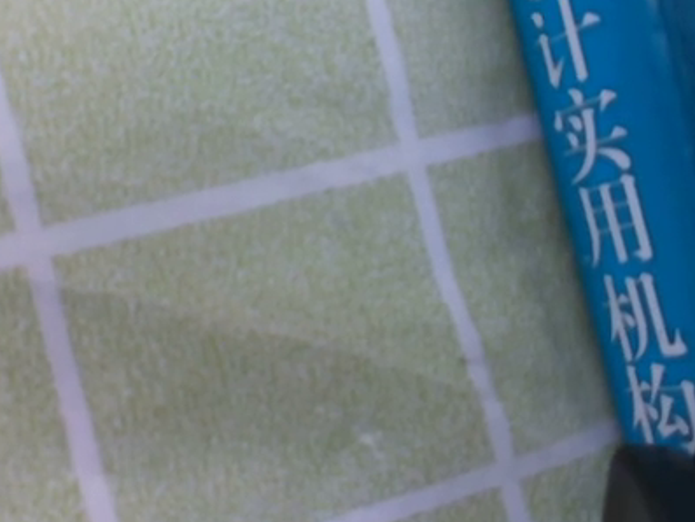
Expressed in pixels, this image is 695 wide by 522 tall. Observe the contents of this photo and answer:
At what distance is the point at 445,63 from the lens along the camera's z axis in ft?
0.438

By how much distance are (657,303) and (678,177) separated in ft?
0.047

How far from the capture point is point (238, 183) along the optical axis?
12.0 centimetres

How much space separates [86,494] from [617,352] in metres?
0.063

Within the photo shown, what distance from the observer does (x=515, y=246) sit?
0.134 m

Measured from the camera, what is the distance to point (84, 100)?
0.374 ft

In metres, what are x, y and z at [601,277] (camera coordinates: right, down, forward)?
(0.030, 0.002, 0.127)

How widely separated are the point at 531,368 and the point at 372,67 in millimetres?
42

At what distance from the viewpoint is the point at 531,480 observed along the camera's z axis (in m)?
0.131

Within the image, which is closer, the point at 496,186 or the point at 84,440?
the point at 84,440

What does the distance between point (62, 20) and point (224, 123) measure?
0.021m

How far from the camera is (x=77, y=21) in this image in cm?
11.5

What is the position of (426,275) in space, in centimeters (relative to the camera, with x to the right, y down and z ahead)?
(0.9, 0.2, 12.8)

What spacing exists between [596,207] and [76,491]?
0.066 metres

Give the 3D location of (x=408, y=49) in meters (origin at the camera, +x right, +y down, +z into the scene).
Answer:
(0.008, -0.026, 0.131)

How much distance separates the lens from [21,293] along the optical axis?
10.9cm

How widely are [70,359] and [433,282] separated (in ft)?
0.146

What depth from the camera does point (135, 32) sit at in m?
0.117

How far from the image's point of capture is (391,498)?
0.404ft
